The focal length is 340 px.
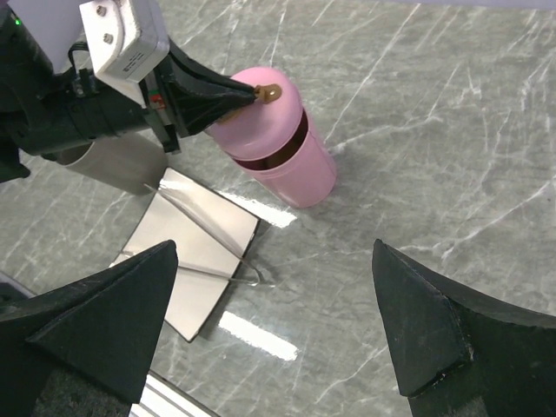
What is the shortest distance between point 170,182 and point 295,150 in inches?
11.91

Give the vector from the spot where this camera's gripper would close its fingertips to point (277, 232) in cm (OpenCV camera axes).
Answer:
(-0.5, 2.1, 38.1)

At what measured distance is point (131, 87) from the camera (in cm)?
23.4

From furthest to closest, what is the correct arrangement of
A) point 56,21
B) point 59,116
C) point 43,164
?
1. point 56,21
2. point 43,164
3. point 59,116

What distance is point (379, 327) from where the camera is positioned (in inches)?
17.67

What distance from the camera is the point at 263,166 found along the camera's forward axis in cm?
38.6

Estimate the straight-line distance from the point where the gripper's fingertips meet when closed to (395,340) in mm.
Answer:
61

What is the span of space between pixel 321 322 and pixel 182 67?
0.363 m

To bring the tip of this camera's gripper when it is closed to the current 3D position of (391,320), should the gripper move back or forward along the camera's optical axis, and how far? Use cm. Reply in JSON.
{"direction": "back", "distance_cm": 2.8}

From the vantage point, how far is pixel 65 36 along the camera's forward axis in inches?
32.86

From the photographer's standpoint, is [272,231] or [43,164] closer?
[272,231]

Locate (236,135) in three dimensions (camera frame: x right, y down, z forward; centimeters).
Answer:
(-5.1, -7.7, 36.7)

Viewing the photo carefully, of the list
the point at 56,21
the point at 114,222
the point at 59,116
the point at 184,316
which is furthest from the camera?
the point at 56,21

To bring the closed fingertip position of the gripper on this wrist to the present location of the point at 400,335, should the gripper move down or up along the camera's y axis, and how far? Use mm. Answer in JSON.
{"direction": "down", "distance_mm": 24}

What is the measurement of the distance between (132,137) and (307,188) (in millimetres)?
312

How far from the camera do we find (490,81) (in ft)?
1.581

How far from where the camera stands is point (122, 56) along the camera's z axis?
0.670 ft

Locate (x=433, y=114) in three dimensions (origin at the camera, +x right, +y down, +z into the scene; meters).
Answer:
(0.217, -0.135, 0.497)

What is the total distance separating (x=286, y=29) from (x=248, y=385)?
0.603 meters

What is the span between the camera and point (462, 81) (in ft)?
1.625

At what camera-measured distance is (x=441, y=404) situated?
0.083 meters

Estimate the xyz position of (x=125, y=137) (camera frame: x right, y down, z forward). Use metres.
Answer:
(-0.254, -0.110, 0.542)

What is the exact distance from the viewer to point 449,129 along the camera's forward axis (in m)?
0.484

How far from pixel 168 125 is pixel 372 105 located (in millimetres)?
338

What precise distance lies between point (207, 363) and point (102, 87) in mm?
413

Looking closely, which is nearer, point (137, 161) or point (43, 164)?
point (137, 161)

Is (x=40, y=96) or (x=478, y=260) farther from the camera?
(x=478, y=260)
